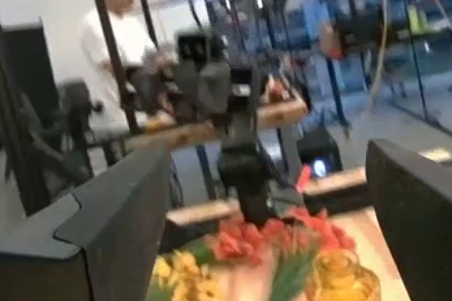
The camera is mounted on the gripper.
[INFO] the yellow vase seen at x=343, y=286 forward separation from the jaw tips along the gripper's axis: 7.7 inches
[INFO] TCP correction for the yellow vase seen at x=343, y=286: right 3.3 inches, down 9.6 inches
